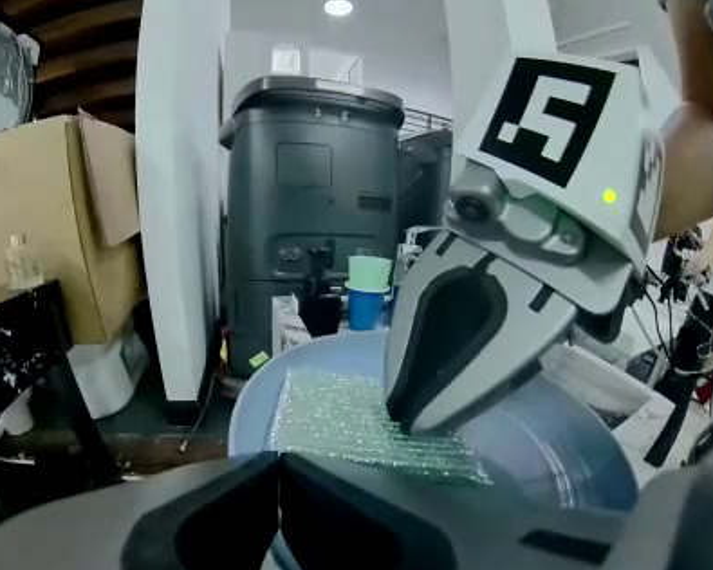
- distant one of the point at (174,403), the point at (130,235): The point at (174,403).
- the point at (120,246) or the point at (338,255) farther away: The point at (338,255).
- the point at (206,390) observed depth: 0.78 metres.
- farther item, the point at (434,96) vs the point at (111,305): The point at (434,96).
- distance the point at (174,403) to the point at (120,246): 0.52 metres.
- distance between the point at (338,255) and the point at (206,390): 0.63 metres.
